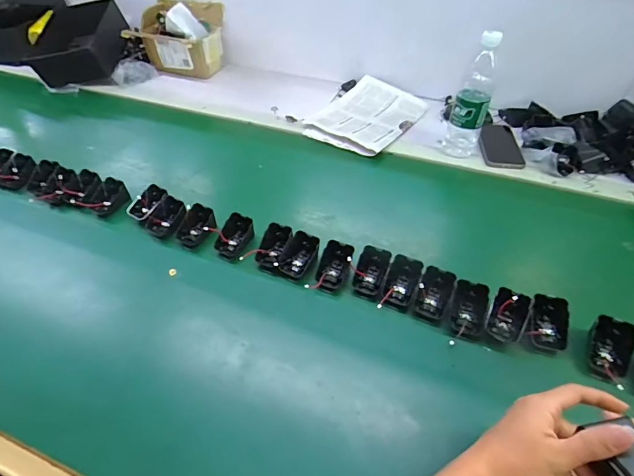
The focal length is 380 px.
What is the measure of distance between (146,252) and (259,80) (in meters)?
0.62

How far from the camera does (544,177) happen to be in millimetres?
744

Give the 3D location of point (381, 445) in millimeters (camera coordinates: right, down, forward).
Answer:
(72, 232, 430)

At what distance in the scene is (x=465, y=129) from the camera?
75.9cm

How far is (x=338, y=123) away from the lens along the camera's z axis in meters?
0.87

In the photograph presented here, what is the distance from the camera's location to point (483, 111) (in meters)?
0.71

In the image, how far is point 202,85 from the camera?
103.7 centimetres

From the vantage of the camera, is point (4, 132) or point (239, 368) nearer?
point (239, 368)

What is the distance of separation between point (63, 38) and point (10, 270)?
814 millimetres

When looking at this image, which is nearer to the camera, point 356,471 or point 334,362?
point 356,471

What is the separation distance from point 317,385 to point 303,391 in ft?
0.06

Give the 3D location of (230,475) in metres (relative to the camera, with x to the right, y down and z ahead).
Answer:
(-0.092, 0.254, 0.409)

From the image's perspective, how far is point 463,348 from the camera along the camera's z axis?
488 mm

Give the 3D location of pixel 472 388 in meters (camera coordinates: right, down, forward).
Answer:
(0.183, 0.178, 0.453)

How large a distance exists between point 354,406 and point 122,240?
1.521 feet

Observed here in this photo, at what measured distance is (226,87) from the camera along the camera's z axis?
3.331ft

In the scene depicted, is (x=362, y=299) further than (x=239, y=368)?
Yes

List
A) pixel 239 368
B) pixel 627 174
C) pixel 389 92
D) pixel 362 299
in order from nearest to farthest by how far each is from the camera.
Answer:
pixel 239 368, pixel 362 299, pixel 627 174, pixel 389 92

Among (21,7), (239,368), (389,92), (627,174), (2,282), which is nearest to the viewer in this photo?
(239,368)

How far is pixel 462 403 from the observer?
442 millimetres

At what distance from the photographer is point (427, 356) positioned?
1.559 ft

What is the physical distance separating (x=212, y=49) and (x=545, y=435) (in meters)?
1.10

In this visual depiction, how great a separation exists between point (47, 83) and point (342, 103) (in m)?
0.78
